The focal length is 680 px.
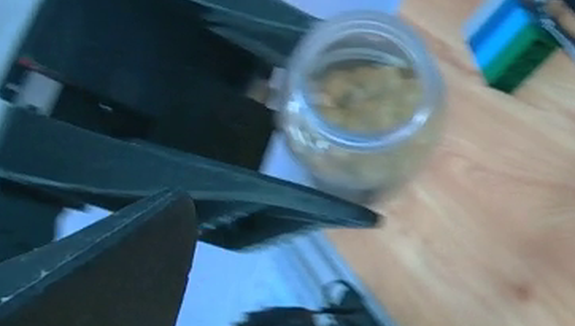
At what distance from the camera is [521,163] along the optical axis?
55.8 cm

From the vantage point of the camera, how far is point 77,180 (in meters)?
0.231

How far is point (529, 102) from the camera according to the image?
0.562 metres

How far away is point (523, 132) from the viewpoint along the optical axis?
0.562 meters

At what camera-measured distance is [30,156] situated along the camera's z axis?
0.754 feet

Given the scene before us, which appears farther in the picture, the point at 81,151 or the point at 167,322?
the point at 81,151

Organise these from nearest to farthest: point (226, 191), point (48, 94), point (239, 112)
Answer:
point (226, 191), point (48, 94), point (239, 112)

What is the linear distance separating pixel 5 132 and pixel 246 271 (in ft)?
2.414

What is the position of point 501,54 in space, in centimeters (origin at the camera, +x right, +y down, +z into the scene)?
(18.3, -9.3, 56.0)

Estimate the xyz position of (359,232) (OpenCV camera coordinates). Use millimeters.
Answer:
(81, 76, 748)

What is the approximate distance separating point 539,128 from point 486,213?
90mm

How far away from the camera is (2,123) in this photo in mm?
230

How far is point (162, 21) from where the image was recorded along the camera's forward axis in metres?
0.263

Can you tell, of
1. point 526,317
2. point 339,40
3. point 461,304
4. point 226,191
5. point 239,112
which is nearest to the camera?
point 339,40

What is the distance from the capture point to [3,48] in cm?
24.8

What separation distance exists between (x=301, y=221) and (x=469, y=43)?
404 millimetres

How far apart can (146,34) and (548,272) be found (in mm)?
379

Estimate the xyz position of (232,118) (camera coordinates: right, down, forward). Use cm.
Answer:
(-2.0, -1.8, 27.9)

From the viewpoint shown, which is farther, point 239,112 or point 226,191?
point 239,112

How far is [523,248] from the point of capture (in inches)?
21.14

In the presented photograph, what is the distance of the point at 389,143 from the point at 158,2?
0.109 m

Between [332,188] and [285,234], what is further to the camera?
[285,234]

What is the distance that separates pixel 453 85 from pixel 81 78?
0.471 meters
